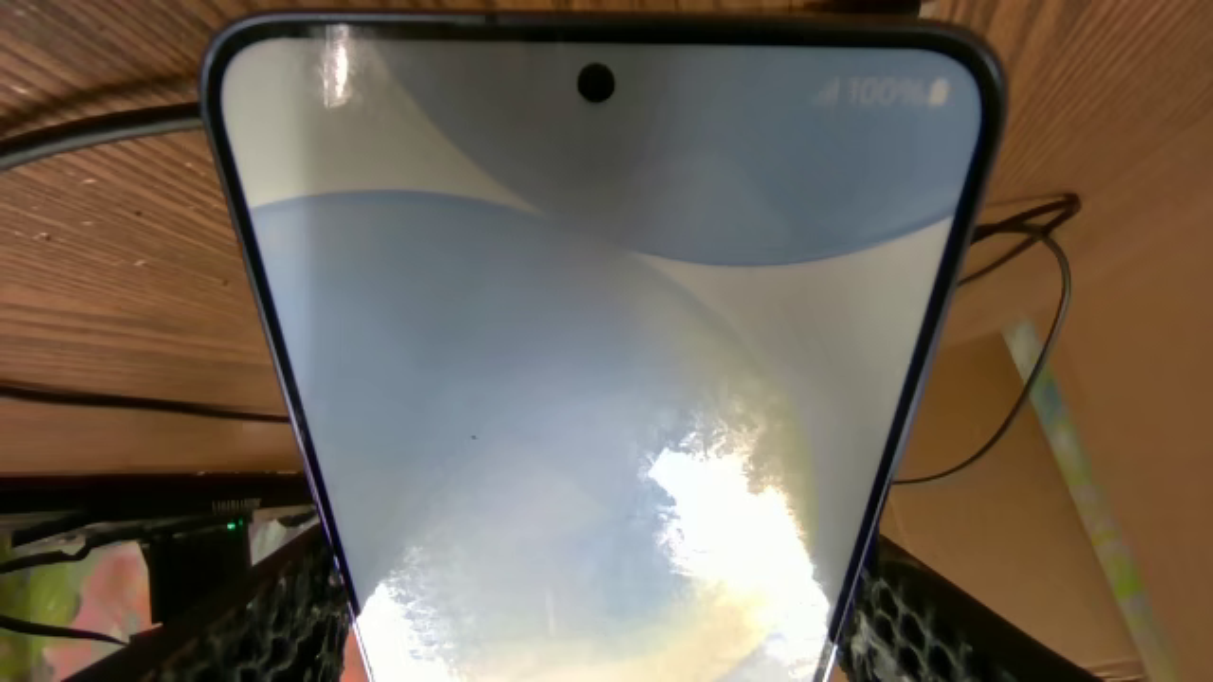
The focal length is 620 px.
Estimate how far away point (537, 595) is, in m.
0.092
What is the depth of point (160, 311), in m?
0.188
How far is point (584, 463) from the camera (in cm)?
8.0
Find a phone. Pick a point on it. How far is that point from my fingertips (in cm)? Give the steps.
Where the fingertips would meet: pixel (601, 559), depth ≈ 9.5 cm
Phone: pixel (603, 224), depth ≈ 6.5 cm
Ahead = object depth − fingertip depth = 6.5 − 9.5 = -3.0 cm
Right of the fingertips ≈ 0.1 cm
Down from the fingertips ≈ -4.6 cm
Distance = √(ahead² + right² + down²) = √((-3.0)² + 0.1² + (-4.6)²) = 5.5 cm
